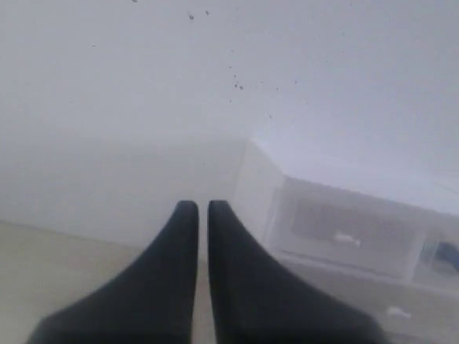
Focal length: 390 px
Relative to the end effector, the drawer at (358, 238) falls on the right.
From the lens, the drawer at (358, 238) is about 45.9 cm away.
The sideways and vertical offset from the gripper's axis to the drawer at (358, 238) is 17.8 cm to the right and 20.0 cm down.
